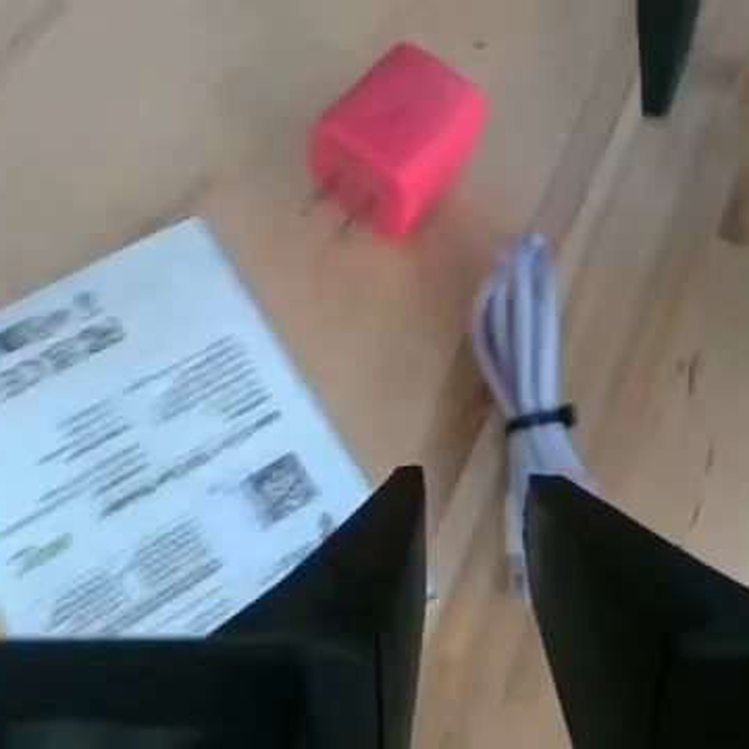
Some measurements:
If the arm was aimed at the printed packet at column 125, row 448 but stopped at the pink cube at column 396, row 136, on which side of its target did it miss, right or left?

right

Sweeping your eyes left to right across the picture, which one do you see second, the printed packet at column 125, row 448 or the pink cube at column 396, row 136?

the pink cube

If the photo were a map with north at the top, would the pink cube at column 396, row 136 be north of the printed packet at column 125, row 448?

yes

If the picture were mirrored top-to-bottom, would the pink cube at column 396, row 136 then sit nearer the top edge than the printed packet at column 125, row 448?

no

